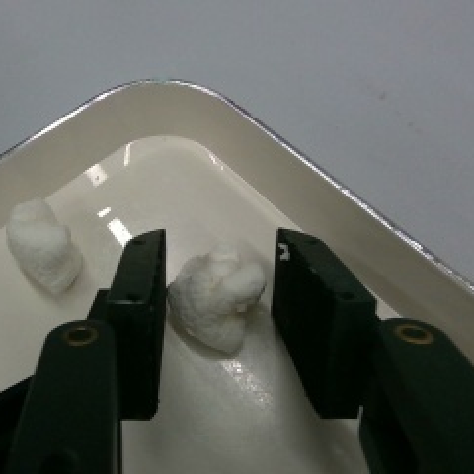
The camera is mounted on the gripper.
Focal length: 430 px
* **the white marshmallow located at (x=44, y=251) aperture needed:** 1.5 cm
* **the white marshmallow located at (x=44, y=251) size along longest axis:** 2.4 cm
